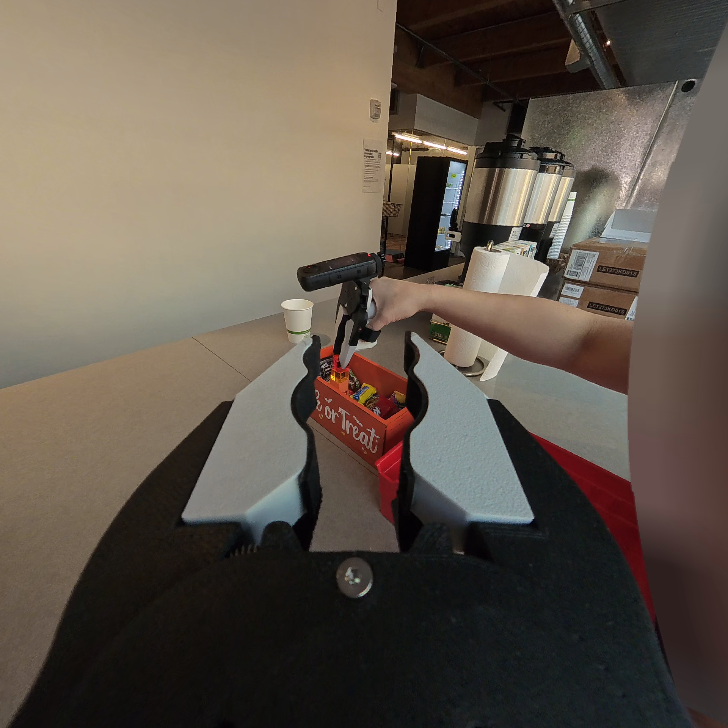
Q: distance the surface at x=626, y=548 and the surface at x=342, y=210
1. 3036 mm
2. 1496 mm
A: 1. 3036 mm
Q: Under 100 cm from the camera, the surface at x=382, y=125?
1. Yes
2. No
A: 2. No
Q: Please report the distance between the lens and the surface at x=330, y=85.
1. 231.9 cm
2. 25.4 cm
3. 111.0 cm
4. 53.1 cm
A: 1. 231.9 cm
